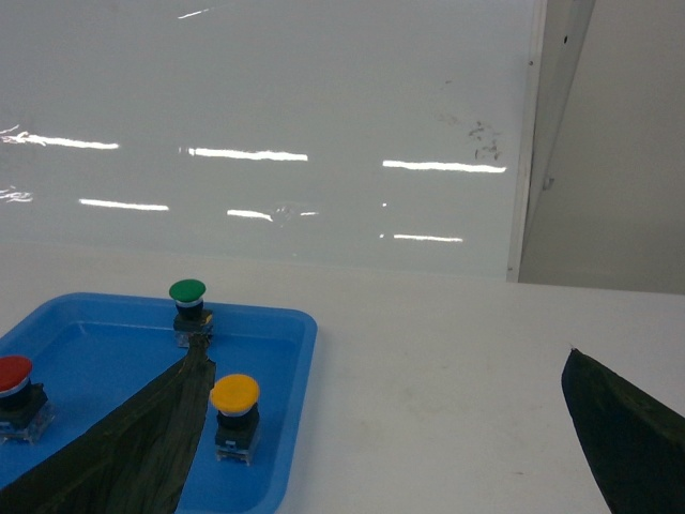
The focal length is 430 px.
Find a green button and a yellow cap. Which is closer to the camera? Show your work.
Green button: at (188, 289), depth ~ 46.1 cm
Yellow cap: at (233, 395), depth ~ 33.7 cm
Comparison: 33.7 < 46.1
Closer: yellow cap
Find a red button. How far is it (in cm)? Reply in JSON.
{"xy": [17, 363], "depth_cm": 35.7}
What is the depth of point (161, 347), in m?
0.49
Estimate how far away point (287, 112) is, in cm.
65.0
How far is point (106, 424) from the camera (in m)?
0.07
